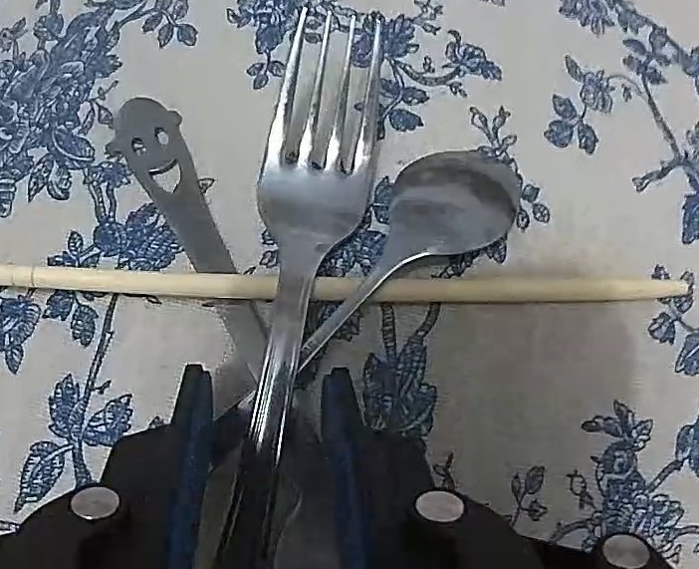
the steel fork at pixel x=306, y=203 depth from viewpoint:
149 mm
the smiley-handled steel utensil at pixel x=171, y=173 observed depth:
156 mm
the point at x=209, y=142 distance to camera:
160 mm
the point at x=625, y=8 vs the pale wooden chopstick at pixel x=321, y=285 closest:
the pale wooden chopstick at pixel x=321, y=285
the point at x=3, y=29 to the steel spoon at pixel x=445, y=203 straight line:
159 mm
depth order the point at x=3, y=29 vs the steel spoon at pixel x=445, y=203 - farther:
the point at x=3, y=29
